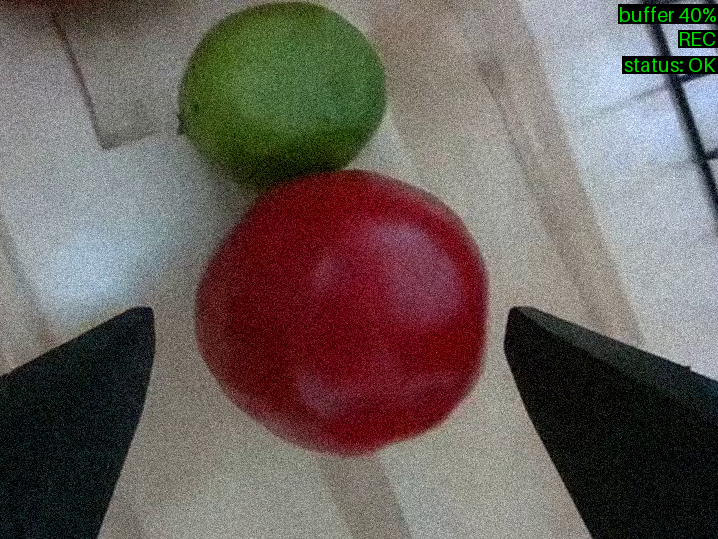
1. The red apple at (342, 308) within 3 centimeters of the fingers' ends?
Yep
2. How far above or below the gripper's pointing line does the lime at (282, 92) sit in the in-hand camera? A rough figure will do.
Up by 5 centimeters
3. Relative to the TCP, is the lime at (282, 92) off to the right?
Nope
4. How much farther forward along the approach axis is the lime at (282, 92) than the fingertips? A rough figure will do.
3 centimeters
